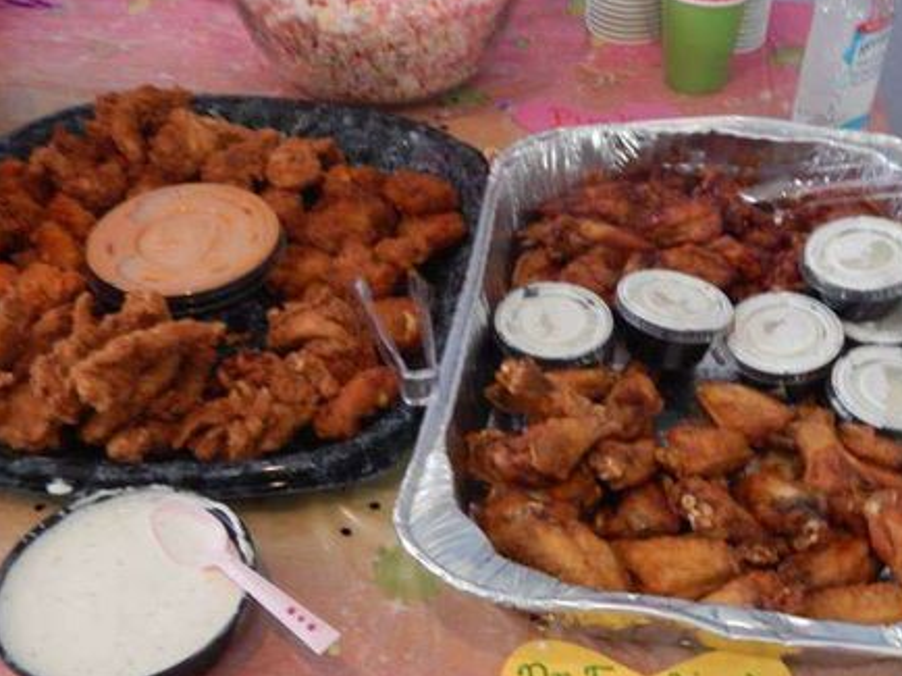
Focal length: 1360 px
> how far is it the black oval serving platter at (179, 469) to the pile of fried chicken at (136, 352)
73 millimetres
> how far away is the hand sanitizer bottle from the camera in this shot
969 millimetres
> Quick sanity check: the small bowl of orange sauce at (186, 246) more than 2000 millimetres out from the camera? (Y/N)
N
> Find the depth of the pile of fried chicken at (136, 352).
778 millimetres
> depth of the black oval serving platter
765 millimetres
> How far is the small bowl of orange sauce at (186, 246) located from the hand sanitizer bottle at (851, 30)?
489 millimetres
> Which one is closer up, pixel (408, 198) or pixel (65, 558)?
pixel (65, 558)
